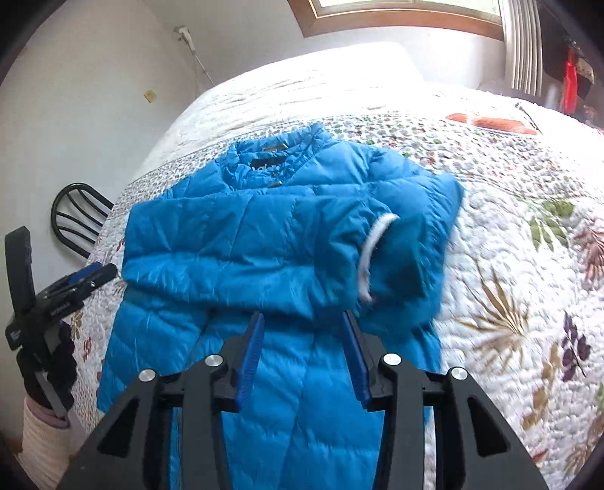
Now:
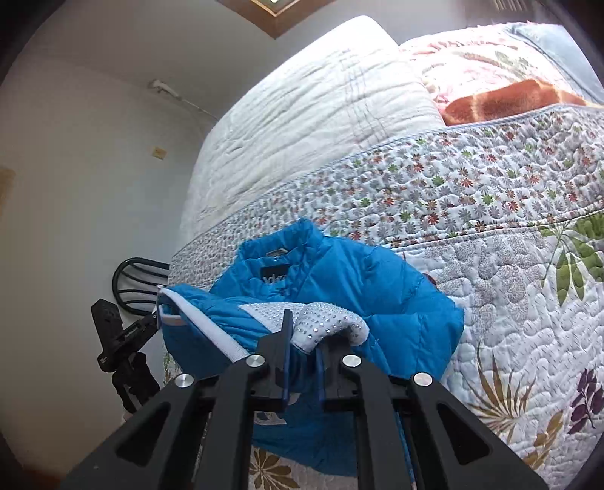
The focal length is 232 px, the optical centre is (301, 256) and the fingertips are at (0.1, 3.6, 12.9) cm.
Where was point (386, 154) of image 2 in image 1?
[395, 118]
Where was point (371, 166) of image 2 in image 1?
[380, 122]
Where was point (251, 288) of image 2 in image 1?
[236, 171]
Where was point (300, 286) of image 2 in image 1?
[300, 166]
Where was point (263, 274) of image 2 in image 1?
[253, 164]
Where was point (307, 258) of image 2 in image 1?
[312, 147]
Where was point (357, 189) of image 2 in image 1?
[364, 133]
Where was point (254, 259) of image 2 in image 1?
[246, 153]
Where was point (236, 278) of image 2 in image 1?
[219, 166]
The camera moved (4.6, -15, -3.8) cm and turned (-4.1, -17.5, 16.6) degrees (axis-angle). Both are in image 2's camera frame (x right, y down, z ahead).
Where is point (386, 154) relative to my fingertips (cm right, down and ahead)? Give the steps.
Same point in image 1: (395, 118)
Lens distortion: too large to triangulate
Depth by eye ≈ 27.3 cm
Right of the camera ≈ 11.3 cm
Down from the camera ≈ -13.6 cm
From the fingertips = (right, down, depth) - fingertips = (11.3, -13.6, 27.3) - (0.1, 3.6, 12.9) = (11.2, -17.2, 14.4) cm
Would closing now pinch that exact spot? no
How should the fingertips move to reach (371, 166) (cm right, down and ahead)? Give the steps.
Same point in image 1: (380, 122)
Lens distortion: too large to triangulate
Depth by eye ≈ 28.8 cm
Right of the camera ≈ 9.4 cm
Down from the camera ≈ -12.3 cm
From the fingertips = (right, down, depth) - fingertips = (9.4, -12.3, 28.8) - (0.1, 3.6, 12.9) = (9.3, -15.9, 15.9) cm
Would closing now pinch that exact spot? no
